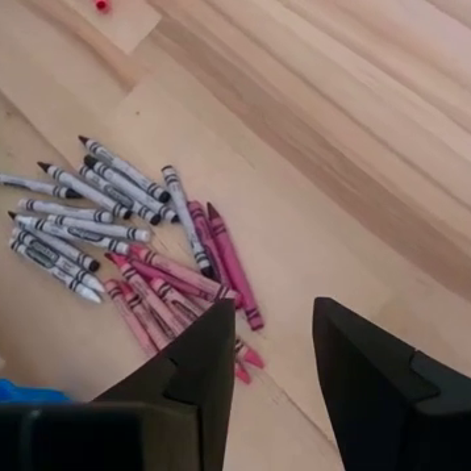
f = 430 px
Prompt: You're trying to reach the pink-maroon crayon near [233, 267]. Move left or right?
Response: Left

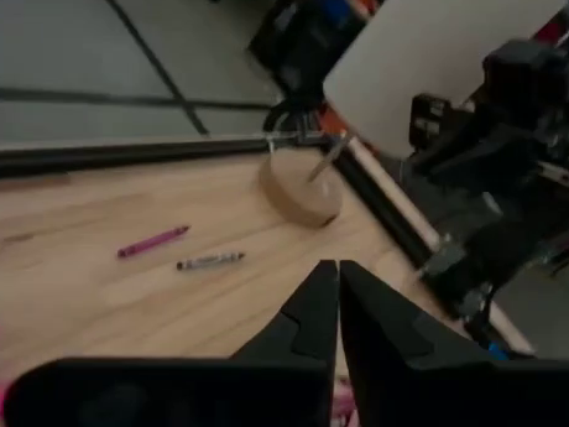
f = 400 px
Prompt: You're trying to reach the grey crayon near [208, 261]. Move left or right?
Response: Left

